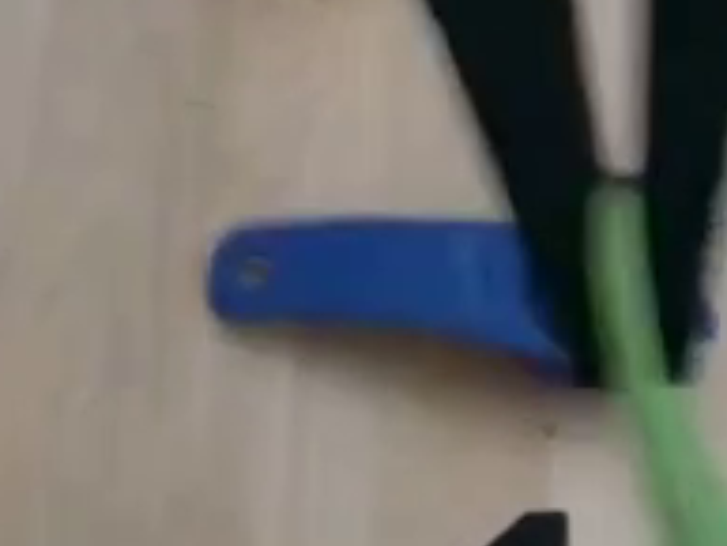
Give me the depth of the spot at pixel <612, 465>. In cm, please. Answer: 31.3 centimeters
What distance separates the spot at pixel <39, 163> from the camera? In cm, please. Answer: 32.0 centimeters
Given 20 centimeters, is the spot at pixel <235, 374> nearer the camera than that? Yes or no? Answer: No
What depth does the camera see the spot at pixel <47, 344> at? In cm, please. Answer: 29.1 centimeters
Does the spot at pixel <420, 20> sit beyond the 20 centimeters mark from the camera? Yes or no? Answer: Yes
